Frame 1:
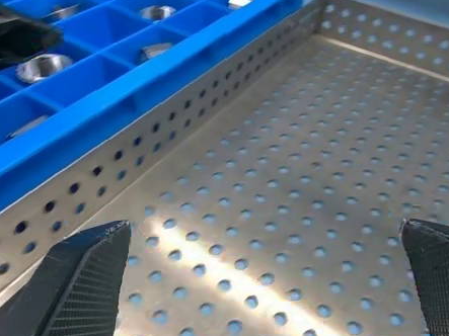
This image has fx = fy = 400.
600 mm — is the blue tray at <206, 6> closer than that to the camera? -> yep
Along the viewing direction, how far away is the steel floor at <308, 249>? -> 228 mm
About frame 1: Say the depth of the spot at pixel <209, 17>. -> 352 mm
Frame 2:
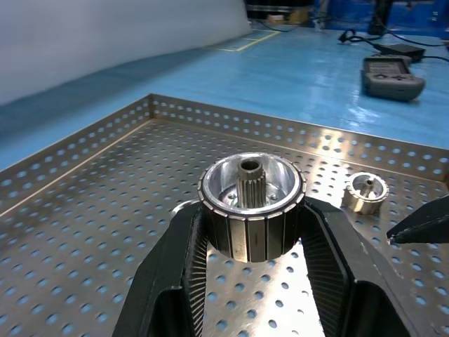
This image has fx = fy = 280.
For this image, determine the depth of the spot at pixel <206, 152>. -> 356 mm
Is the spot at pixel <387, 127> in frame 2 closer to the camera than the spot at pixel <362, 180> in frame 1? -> nope
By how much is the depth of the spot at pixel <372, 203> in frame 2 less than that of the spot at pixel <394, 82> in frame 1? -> 114 mm
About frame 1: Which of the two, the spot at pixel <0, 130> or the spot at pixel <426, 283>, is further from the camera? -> the spot at pixel <0, 130>
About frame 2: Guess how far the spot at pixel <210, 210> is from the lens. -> 85 mm
